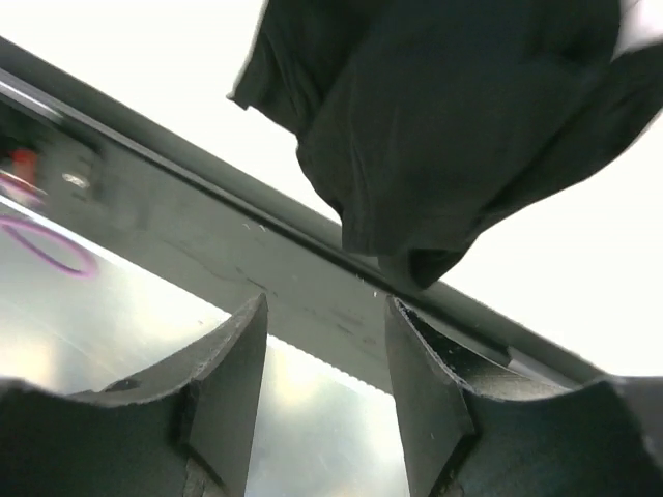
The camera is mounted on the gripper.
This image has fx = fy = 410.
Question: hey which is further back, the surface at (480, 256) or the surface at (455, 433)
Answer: Farther: the surface at (480, 256)

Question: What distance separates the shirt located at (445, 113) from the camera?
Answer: 0.260 m, roughly.

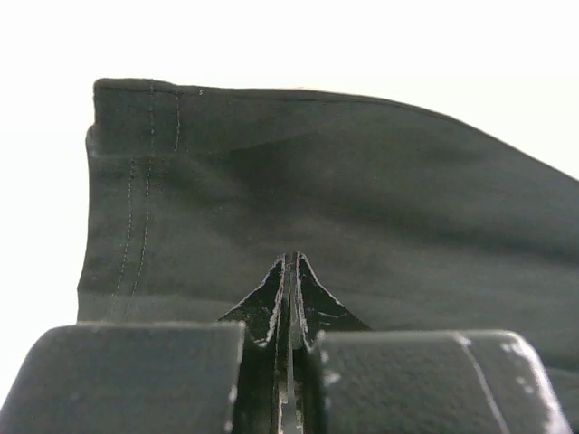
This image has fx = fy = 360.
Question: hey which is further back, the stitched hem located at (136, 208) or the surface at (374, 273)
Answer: Farther: the surface at (374, 273)

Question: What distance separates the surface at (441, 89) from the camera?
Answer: 0.132 m, roughly.

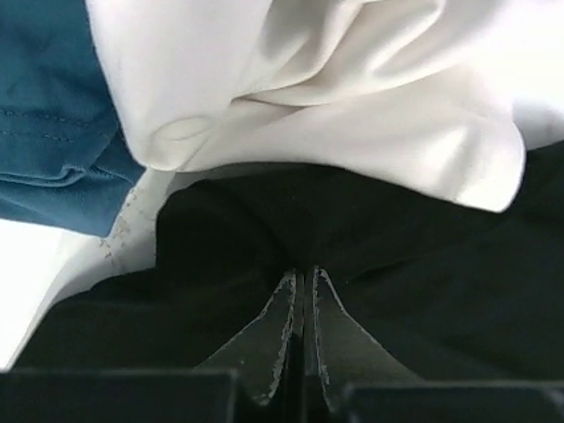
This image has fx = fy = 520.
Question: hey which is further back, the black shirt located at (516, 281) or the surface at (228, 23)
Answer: Farther: the black shirt located at (516, 281)

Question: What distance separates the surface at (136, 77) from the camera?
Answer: 0.118 m, roughly.

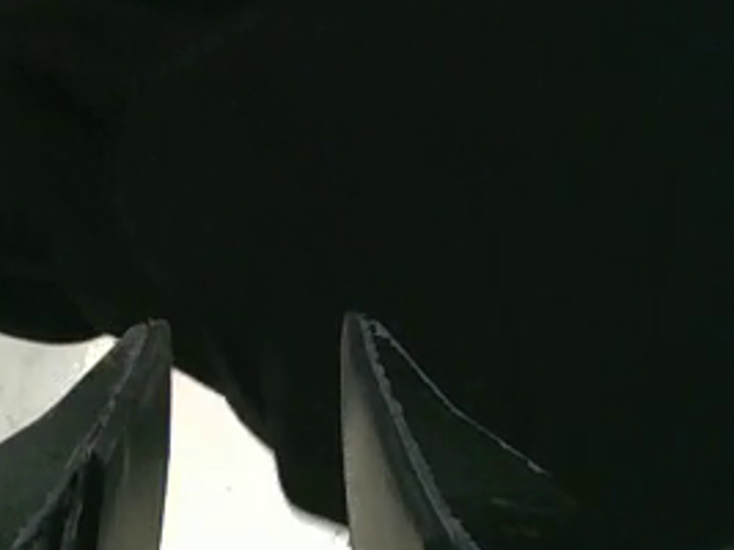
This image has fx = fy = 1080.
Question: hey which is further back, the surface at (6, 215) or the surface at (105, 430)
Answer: Farther: the surface at (6, 215)

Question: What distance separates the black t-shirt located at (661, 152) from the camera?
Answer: 0.252 m, roughly.

